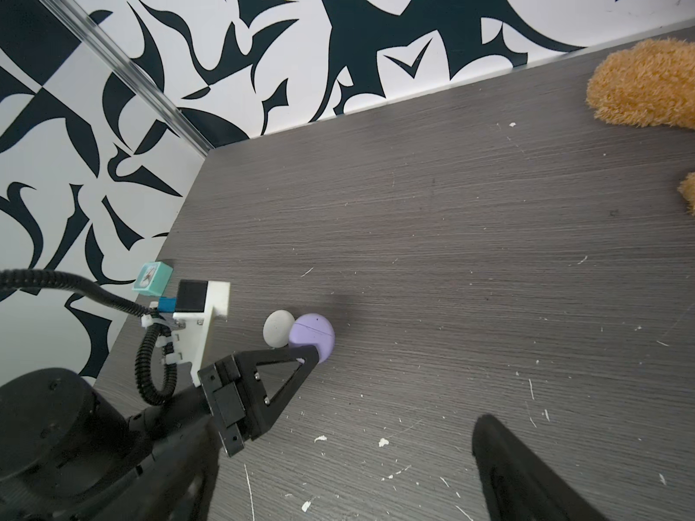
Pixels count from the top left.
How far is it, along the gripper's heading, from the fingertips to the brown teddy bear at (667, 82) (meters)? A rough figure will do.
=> 0.26 meters.
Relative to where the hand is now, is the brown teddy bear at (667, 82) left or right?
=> Right.
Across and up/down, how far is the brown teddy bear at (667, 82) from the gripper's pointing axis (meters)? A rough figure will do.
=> 0.31 meters to the right / 0.11 meters up.
